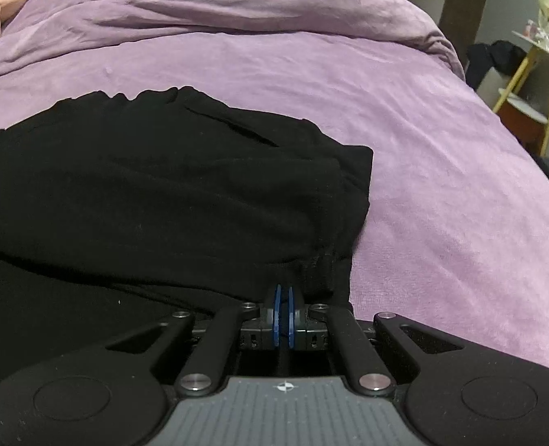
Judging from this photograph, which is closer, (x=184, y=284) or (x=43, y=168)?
(x=184, y=284)

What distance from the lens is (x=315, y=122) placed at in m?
0.278

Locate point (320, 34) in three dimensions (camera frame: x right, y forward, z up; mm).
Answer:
(99, 579, 418)

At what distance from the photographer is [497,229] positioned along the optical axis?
19.4 centimetres

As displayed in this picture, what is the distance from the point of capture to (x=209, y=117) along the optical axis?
25.8 cm

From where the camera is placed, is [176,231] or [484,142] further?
[484,142]

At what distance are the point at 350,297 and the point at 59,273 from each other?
0.541 ft

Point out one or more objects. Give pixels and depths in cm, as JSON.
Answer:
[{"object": "bunched duvet", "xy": [219, 7], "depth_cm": 55.0}]

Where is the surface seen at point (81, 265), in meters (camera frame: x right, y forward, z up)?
(-0.106, 0.142, -0.023)

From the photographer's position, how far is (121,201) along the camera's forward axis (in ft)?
0.592

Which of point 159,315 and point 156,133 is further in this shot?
point 156,133

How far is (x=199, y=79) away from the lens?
1.154ft

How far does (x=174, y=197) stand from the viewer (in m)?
0.185

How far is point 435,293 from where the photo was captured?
15.5 cm

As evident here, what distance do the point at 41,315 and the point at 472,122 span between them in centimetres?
48.1

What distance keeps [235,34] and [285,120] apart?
0.470m

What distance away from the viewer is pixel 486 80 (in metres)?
1.462

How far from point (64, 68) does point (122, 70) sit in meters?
0.198
